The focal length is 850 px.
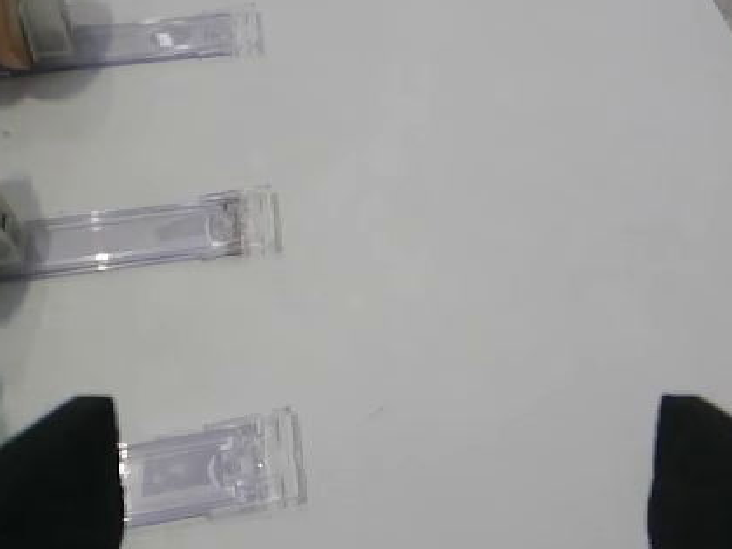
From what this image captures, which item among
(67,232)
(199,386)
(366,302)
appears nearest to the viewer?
(199,386)

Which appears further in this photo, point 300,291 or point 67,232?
point 67,232

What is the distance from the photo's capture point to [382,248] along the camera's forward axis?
406mm

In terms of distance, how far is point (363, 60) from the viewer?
489mm

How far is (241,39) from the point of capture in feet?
1.654

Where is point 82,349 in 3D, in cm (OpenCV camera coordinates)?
(-12.3, 3.3, 37.6)

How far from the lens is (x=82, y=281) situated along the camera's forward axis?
0.399 meters

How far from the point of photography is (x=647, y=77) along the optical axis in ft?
1.554

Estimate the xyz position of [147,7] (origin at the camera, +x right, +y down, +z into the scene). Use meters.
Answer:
(-0.133, -0.162, 0.524)

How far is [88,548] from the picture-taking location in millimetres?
110

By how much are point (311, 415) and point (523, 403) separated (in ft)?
0.291

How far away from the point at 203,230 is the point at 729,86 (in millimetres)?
297

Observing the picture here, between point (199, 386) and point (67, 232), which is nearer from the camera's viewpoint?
point (199, 386)

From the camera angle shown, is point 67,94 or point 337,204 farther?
point 67,94

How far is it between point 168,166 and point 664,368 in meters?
0.262

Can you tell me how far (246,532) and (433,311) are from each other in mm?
125

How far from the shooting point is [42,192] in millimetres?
434

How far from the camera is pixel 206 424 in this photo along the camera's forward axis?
1.154 ft

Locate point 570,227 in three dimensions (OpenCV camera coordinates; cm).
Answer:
(9.9, -2.3, 41.0)

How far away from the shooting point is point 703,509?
0.104 meters

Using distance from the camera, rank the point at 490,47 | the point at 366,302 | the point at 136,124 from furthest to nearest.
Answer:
1. the point at 490,47
2. the point at 136,124
3. the point at 366,302

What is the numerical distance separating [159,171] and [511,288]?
189 millimetres

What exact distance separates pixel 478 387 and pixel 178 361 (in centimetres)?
13.0
